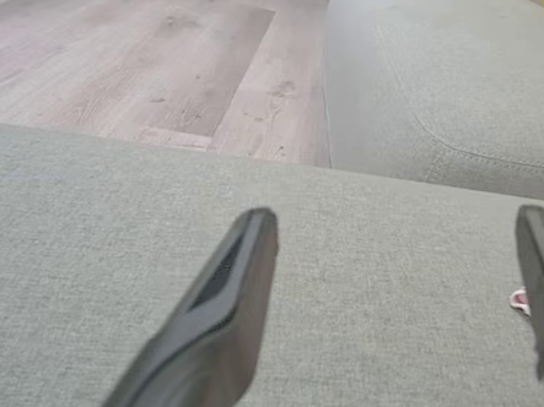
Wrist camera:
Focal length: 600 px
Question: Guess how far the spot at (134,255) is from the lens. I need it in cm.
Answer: 29.3 centimeters

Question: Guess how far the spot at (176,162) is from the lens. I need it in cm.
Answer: 39.2 centimeters

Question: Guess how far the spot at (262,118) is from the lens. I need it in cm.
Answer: 139.1 centimeters

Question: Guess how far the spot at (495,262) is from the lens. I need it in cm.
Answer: 31.2 centimeters

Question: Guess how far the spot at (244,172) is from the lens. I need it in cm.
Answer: 38.8 centimeters

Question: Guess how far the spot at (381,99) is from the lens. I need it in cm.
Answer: 73.7 centimeters

